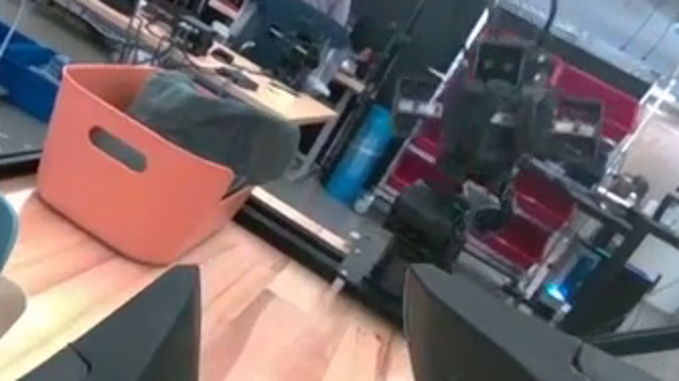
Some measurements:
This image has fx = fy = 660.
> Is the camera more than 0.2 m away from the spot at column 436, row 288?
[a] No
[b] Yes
a
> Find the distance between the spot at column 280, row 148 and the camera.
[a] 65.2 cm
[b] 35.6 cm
a
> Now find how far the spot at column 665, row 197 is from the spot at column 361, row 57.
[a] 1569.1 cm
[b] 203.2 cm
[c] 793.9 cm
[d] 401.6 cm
b
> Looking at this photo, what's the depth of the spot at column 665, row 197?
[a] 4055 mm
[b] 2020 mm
a
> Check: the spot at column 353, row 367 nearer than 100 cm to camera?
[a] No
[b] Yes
b
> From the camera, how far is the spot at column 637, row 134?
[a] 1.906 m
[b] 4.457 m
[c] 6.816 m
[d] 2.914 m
b
